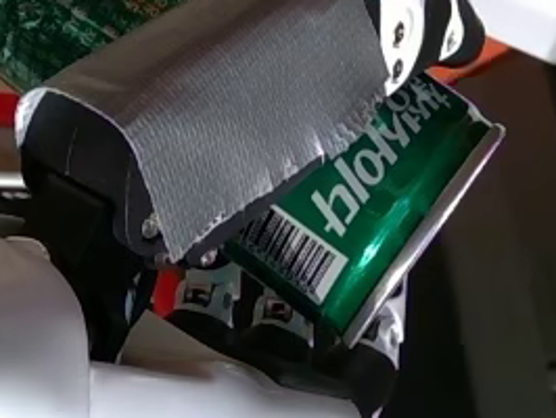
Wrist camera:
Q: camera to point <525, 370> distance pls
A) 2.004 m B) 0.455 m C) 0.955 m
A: A)
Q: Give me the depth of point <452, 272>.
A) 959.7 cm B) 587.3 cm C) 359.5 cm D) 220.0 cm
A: D)
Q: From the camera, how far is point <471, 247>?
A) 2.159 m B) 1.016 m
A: A)
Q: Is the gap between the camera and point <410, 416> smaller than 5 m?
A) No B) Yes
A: B)
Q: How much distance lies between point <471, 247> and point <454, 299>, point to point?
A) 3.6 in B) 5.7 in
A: B)
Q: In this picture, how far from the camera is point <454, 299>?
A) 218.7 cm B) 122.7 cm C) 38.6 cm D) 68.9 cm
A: A)
